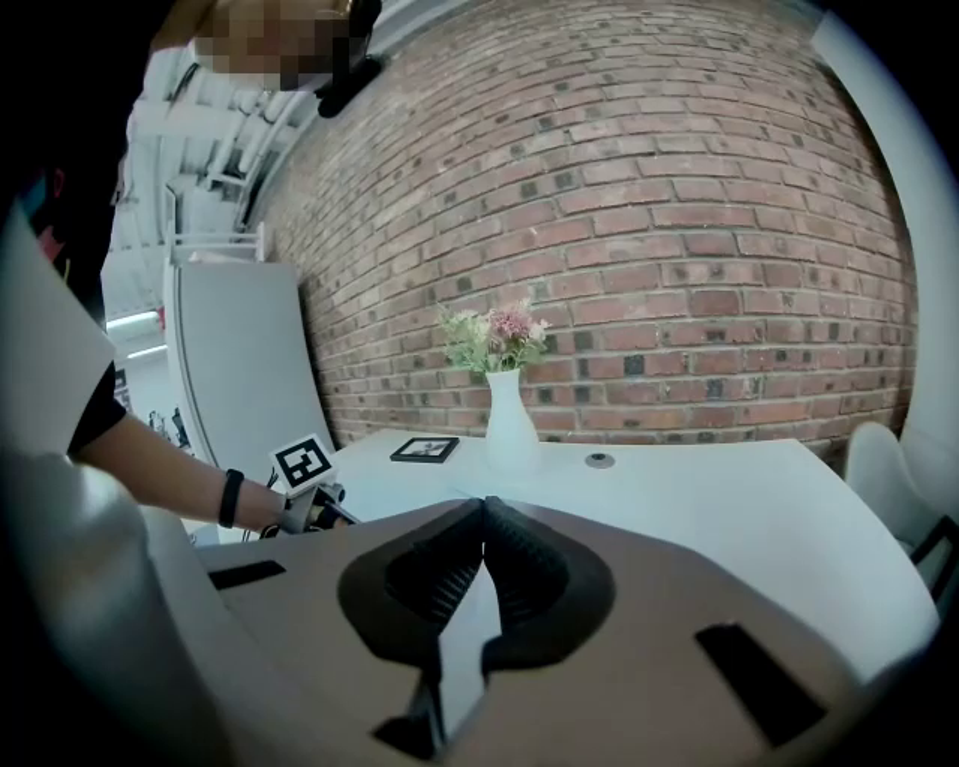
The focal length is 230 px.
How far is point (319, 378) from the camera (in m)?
1.02
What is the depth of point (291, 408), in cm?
84.1
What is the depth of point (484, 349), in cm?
37.4
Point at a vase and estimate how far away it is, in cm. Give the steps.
Location: (511, 438)
Opposite edges: (501, 371), (516, 475)
Span in the image = √((516 − 501)² + (475 − 371)²) = 105 px
Actual span ≈ 18.9 cm
Distance = focal length × actual span / span in the image = 230 × 18.9 / 105 = 41.4 cm
